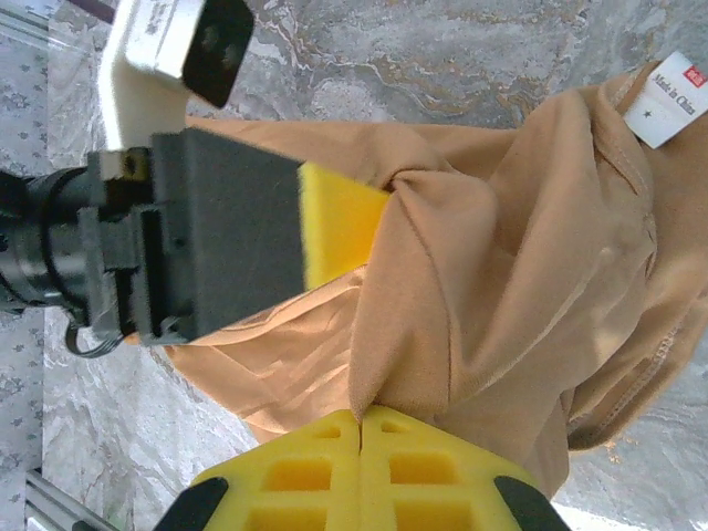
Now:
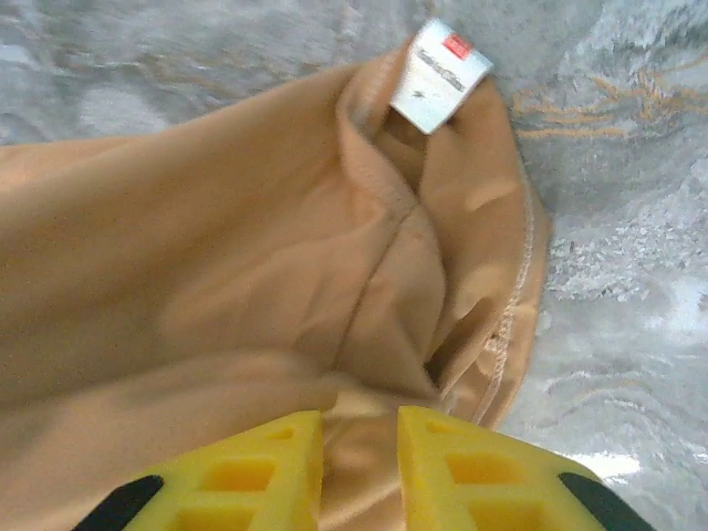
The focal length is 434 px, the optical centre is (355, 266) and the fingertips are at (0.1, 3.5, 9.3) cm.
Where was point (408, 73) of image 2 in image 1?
[643, 95]
